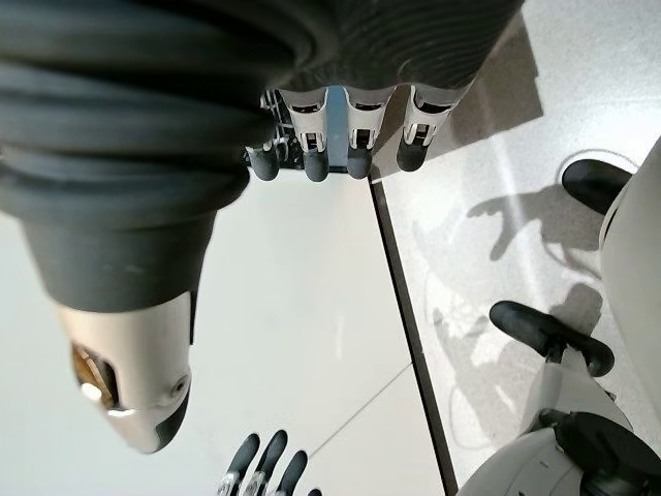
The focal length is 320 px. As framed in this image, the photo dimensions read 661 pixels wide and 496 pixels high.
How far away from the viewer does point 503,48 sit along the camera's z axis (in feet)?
1.838

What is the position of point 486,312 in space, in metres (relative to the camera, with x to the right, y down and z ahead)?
(0.350, 0.099, 0.664)

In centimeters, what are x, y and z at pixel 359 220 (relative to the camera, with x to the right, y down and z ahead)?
(9.4, -8.9, 67.4)

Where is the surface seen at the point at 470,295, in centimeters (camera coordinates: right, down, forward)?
(32.3, 6.5, 67.7)

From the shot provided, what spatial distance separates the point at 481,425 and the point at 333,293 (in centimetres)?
47.0

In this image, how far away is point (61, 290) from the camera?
6.0 centimetres

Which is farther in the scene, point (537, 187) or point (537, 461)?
point (537, 187)

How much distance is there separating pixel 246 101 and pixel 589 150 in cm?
66.3

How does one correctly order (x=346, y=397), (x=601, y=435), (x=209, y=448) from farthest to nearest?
(x=346, y=397)
(x=209, y=448)
(x=601, y=435)

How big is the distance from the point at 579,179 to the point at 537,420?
16.15 inches

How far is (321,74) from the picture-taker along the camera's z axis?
79 mm

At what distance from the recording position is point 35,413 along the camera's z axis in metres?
0.288

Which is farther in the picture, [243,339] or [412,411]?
[412,411]

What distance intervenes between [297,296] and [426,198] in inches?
14.52

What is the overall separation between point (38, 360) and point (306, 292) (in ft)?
1.115

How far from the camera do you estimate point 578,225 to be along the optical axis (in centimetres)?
54.6

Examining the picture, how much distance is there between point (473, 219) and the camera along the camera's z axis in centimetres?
64.7

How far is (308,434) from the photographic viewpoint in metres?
0.490

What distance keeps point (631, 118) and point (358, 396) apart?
0.611 m

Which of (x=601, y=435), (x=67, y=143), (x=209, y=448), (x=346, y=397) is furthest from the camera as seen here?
(x=346, y=397)

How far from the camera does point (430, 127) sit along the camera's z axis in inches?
5.32

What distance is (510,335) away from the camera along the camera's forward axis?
1.998 feet
